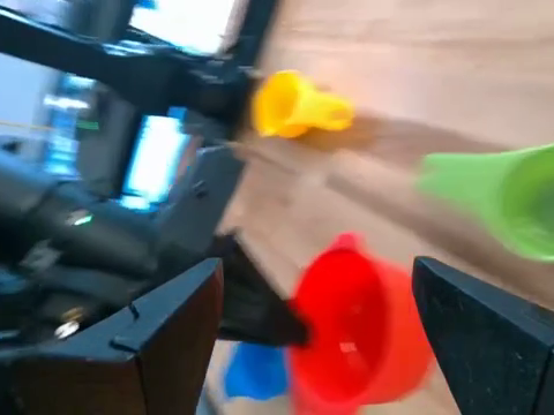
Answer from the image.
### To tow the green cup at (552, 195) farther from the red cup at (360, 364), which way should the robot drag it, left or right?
Right.

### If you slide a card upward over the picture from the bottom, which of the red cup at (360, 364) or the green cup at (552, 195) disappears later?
The green cup.

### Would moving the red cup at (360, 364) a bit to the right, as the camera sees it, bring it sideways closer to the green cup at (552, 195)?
Yes.

